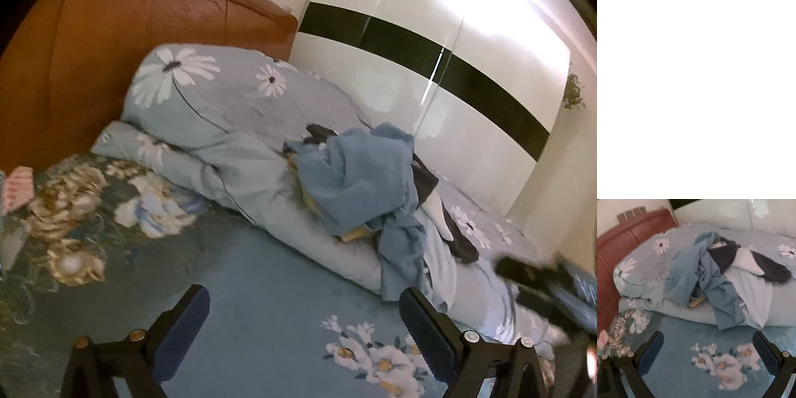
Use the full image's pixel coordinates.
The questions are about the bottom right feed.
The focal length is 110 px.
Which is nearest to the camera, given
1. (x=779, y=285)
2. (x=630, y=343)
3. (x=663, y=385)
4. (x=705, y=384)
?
(x=705, y=384)

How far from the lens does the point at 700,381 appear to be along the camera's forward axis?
0.225 meters

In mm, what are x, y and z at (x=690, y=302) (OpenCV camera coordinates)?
(-20, 12, 353)

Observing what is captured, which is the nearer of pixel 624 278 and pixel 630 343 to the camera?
pixel 630 343

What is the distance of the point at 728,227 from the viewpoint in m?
1.023

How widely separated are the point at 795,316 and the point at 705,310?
29.4 cm

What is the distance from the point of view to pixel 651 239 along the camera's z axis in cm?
70.1

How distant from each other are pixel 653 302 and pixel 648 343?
14.64 inches

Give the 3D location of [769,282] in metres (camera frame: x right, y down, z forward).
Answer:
(0.241, -0.056, 0.284)

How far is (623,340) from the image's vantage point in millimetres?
442

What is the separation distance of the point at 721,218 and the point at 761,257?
118.4 centimetres

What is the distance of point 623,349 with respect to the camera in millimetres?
397

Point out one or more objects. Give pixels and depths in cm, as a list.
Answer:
- rolled duvet (794, 303): 21.9 cm
- dark garment (766, 265): 30.6 cm
- blue shirt (694, 276): 27.5 cm
- floral bedspread (680, 381): 24.1 cm

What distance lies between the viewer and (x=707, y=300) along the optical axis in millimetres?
348

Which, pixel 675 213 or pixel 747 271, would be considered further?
pixel 675 213

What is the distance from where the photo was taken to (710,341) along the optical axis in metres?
0.306

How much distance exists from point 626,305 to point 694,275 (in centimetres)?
53.9

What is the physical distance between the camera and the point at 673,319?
0.421m
